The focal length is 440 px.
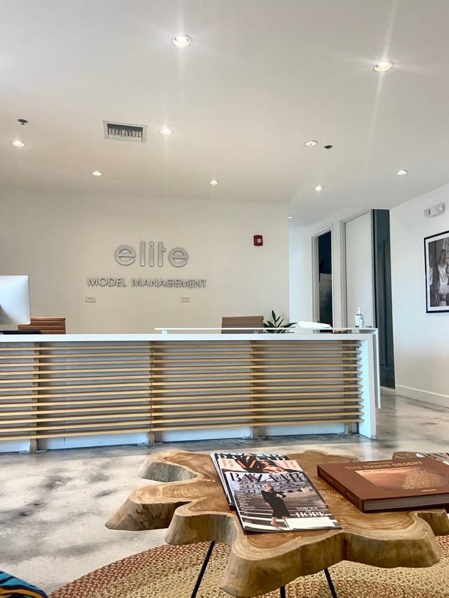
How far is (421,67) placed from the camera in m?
3.41

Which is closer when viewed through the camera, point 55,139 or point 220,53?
point 220,53

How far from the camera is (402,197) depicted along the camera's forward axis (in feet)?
22.1

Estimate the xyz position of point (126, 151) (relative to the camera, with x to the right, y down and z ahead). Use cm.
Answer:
(-111, -167, 499)

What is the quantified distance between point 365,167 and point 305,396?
3104 millimetres

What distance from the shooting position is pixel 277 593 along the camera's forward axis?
164 cm

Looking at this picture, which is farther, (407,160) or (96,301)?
(96,301)

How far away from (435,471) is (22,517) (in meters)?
2.07

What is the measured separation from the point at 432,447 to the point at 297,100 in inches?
126

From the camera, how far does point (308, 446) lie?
12.1ft

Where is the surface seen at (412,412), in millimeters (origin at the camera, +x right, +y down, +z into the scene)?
(2325, 1406, 5477)

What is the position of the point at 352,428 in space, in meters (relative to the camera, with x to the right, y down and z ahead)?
(1.23, 1.25, 4.25)

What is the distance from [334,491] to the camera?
121cm

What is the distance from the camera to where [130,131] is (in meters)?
4.48

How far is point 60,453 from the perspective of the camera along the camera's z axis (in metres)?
3.54

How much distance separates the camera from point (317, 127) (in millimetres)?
4414

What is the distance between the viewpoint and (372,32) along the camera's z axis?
3006 millimetres

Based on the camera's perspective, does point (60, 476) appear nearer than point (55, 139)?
Yes

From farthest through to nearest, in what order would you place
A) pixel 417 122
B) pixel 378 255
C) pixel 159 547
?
pixel 378 255 → pixel 417 122 → pixel 159 547

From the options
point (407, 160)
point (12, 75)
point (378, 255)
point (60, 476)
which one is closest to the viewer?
point (60, 476)

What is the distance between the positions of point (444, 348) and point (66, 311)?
212 inches

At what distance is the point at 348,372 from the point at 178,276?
339 centimetres

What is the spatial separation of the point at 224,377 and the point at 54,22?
9.76 feet
